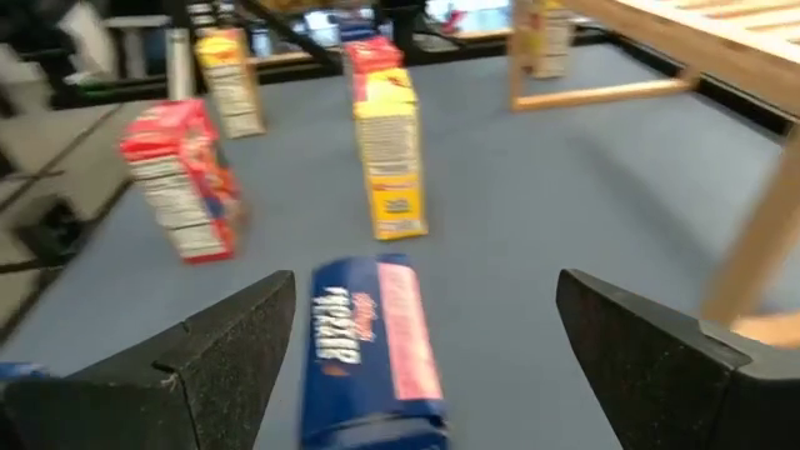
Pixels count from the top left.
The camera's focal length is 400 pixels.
Vertical direction in the photo, the red box at pixel (181,173) to the yellow box at pixel (384,105): up.
The blue cereal box at pixel (373,404) is the target; the vertical direction the red box at pixel (181,173) needs to travel in the image is down.
In this picture, the red box at pixel (181,173) is positioned, with respect to the yellow box at pixel (384,105), to the left.
In the image, the red box at pixel (181,173) is, relative to the blue cereal box at pixel (373,404), on the left.
the depth move for the yellow box at pixel (384,105) to reach the blue cereal box at pixel (373,404), relative to the camera, is closer
toward the red box at pixel (181,173), the camera-relative depth direction for the blue cereal box at pixel (373,404): farther
